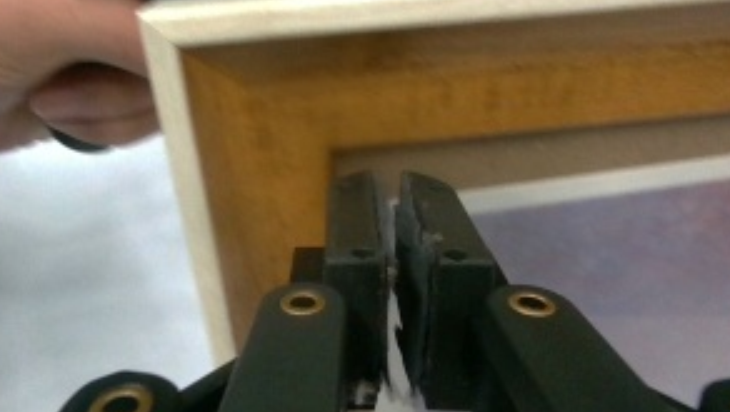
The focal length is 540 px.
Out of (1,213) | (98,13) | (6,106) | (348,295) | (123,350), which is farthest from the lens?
(1,213)

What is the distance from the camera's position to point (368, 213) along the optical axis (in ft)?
0.314

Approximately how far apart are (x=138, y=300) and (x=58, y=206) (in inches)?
3.44

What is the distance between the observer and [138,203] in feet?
0.993

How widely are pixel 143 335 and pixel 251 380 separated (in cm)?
21.7

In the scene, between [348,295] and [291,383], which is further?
[348,295]

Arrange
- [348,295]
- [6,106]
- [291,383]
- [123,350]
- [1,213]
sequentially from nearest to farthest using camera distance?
[291,383] < [348,295] < [6,106] < [123,350] < [1,213]

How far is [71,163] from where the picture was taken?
1.052 feet

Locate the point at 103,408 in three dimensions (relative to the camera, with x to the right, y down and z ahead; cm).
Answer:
(-2.8, 2.2, 5.7)

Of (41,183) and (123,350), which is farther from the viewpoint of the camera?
(41,183)

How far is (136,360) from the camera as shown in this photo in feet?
0.795

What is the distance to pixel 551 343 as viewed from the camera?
2.65 inches

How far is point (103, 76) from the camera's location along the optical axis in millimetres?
158

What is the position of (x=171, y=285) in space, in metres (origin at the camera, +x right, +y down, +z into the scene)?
(-0.098, 0.040, 0.268)

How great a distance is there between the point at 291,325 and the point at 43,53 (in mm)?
120

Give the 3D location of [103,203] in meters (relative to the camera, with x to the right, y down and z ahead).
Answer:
(-0.150, -0.001, 0.302)

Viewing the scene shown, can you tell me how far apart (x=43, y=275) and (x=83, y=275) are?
21 mm

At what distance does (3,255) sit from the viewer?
27.6 cm

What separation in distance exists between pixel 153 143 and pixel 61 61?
196 millimetres

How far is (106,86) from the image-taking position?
159mm

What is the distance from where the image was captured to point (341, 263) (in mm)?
81

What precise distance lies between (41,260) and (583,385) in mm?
290
